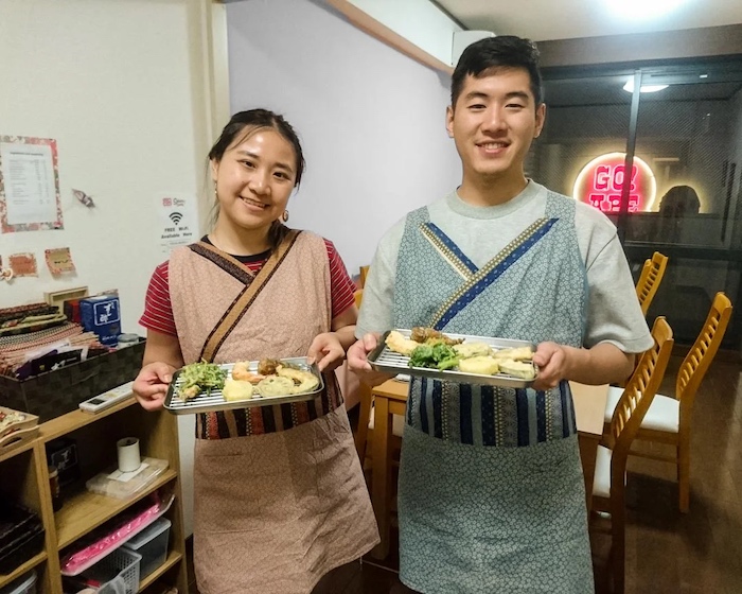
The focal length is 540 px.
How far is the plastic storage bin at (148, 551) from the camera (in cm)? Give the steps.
Endpoints: (128, 550), (169, 519)
True size ≈ 15.1 cm
Apparent size = √((169 - 128)² + (550 - 519)²) = 51 px
Distance from the camera = focal length · true size / apparent size = 540 · 15.1 / 51 = 159.9 cm
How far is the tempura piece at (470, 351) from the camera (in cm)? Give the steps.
Endpoints: (456, 353), (492, 349)
True size ≈ 6.3 cm
Apparent size = √((492 - 456)² + (353 - 349)²) = 36 px
Distance from the camera = focal length · true size / apparent size = 540 · 6.3 / 36 = 94.5 cm
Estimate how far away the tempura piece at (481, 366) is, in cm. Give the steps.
Endpoints: (457, 366), (499, 366)
True size ≈ 6.8 cm
Apparent size = 499 - 457 = 42 px
Distance from the camera = focal length · true size / apparent size = 540 · 6.8 / 42 = 87.4 cm
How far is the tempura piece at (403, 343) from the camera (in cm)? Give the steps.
Endpoints: (386, 336), (414, 349)
True size ≈ 5.7 cm
Apparent size = √((414 - 386)² + (349 - 336)²) = 31 px
Distance from the camera = focal length · true size / apparent size = 540 · 5.7 / 31 = 99.3 cm
